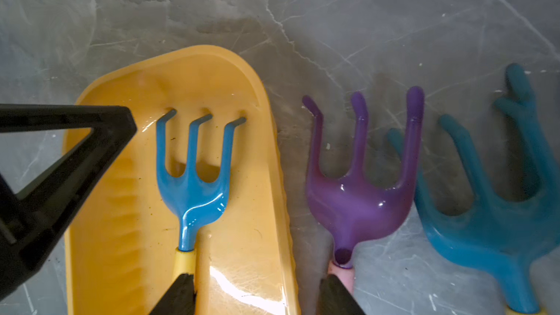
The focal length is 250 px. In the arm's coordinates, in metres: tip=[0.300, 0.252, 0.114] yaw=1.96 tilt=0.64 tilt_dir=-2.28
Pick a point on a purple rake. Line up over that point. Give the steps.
Purple rake: at (359, 203)
Where the gripper would land: (297, 228)
Offset right in the picture: about 0.044 m
Offset up in the picture: about 0.022 m
Picture right, in the arm's axes = (cos(yaw), sin(yaw)) = (cos(1.96), sin(1.96)) = (-0.379, 0.925)
Picture up, in the arm's axes = (-sin(yaw), cos(yaw)) = (-0.925, -0.379)
Move = offset right * picture right + offset up * picture up = 0.044 * (-0.379, 0.925) + 0.022 * (-0.925, -0.379) = (-0.037, 0.032) m
Target = tip + move = (0.300, 0.252) + (-0.037, 0.032) = (0.263, 0.284) m
Length of the move = sqrt((-0.037)^2 + 0.032^2) = 0.049 m
Lined up to begin with (within 0.02 m)? 0.049 >= 0.02, so no
